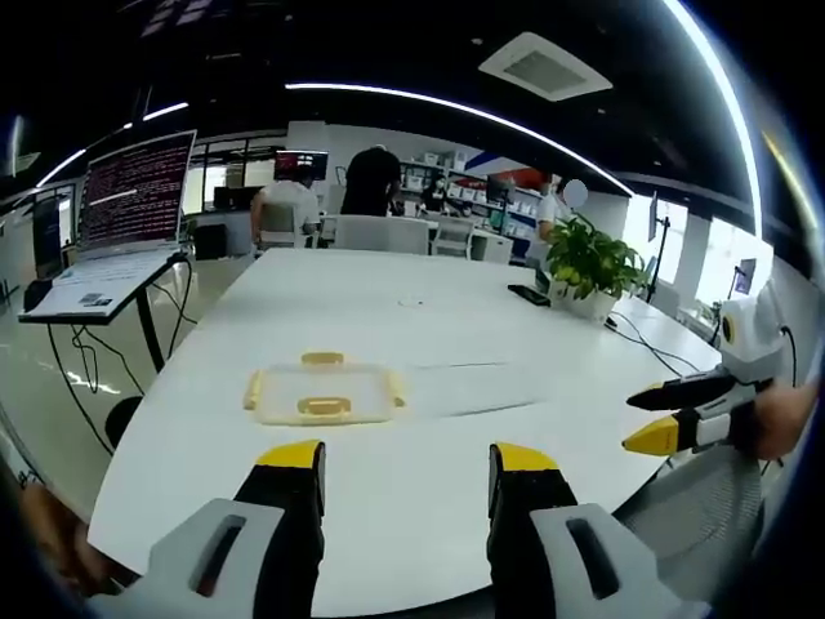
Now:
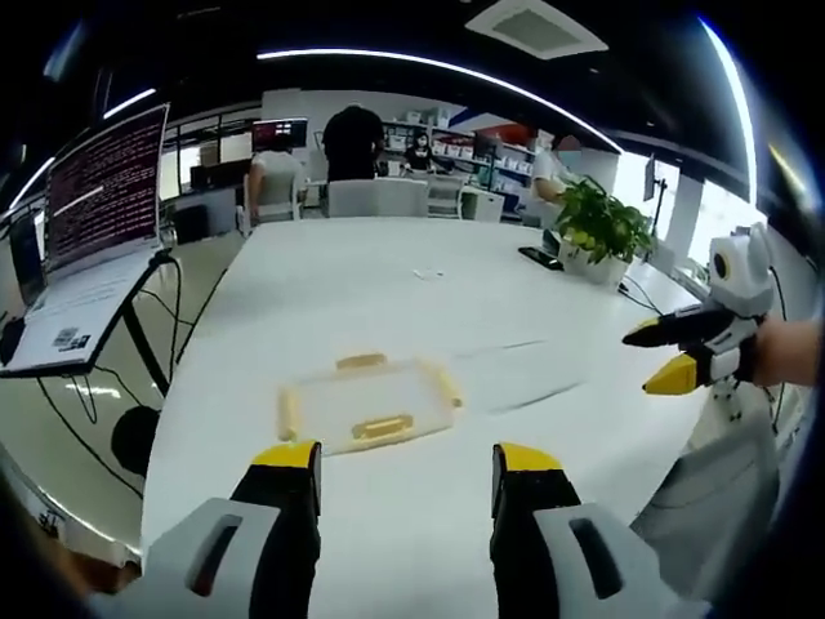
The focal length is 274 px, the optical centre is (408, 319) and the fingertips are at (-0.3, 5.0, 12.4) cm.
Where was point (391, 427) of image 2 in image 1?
[330, 407]
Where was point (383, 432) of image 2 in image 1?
[323, 412]
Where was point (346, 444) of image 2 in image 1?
[292, 417]
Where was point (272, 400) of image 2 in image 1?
[245, 381]
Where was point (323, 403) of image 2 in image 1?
[284, 387]
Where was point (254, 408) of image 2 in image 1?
[229, 384]
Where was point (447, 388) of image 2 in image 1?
[391, 388]
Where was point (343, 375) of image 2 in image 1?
[308, 370]
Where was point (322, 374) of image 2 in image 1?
[291, 366]
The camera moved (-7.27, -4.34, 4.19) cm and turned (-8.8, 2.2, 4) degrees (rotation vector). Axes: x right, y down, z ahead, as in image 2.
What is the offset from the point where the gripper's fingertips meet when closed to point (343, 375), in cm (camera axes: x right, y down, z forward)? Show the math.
Same point in image 1: (308, 370)
Lens distortion: too large to triangulate
Depth by eye ≈ 32.7 cm
Right of the camera ≈ -8.1 cm
Down from the camera ≈ 6.9 cm
Offset = (right, down, depth) - fingertips = (-8.1, 6.9, 32.7) - (-0.3, 5.0, 12.4) = (-7.8, 1.9, 20.3) cm
Is that point where the fingertips would close? no
